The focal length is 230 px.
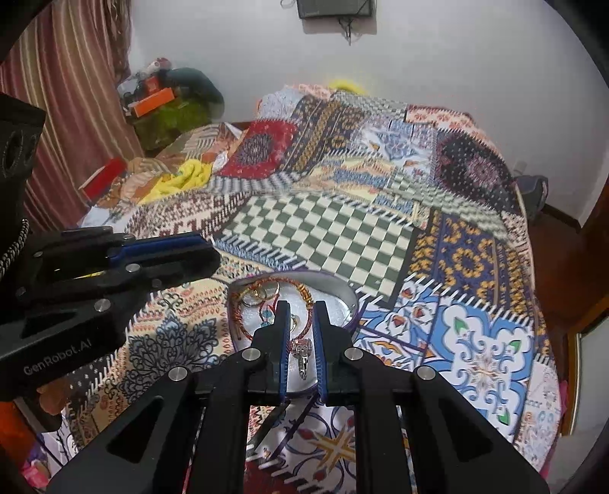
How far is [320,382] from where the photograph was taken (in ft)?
0.23

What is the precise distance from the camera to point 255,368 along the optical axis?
0.07 m

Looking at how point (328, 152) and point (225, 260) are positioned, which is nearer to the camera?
point (225, 260)

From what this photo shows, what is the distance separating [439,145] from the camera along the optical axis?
49.2 cm

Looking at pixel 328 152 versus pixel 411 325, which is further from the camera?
pixel 328 152

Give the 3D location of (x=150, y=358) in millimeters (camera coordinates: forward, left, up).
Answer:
(177, 141, -103)

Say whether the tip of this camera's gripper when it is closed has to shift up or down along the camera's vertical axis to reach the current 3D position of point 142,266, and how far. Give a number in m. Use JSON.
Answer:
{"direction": "up", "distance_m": 0.029}

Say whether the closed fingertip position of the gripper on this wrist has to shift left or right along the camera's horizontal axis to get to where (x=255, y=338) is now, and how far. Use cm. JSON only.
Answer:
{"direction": "left", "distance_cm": 1.7}

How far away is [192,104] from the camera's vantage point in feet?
4.28

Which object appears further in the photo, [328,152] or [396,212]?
[328,152]

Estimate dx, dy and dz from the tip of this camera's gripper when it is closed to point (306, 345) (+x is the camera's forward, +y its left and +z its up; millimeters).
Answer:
(25, -6, -29)

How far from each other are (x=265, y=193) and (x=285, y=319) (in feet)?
0.77

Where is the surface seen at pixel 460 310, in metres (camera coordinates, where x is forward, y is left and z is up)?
(0.181, -0.157, -0.057)

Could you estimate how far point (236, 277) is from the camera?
223 mm

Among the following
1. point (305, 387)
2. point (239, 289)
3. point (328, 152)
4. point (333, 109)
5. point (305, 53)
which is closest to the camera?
point (305, 387)

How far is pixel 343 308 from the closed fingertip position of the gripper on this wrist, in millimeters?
58

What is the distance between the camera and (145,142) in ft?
4.50

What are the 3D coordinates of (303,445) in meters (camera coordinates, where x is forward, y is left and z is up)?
(0.118, -0.005, -0.131)

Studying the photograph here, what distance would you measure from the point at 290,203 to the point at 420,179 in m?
0.33

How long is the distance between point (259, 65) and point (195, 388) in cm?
166.0

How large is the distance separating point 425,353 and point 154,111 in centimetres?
172.3

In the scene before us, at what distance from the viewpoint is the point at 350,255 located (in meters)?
0.23

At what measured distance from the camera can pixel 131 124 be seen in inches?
49.16

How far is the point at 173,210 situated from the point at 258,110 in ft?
1.56

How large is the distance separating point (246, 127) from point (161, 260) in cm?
98.1

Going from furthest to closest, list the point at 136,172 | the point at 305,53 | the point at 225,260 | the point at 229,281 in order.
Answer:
the point at 305,53, the point at 136,172, the point at 225,260, the point at 229,281

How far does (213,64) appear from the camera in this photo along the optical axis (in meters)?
1.19
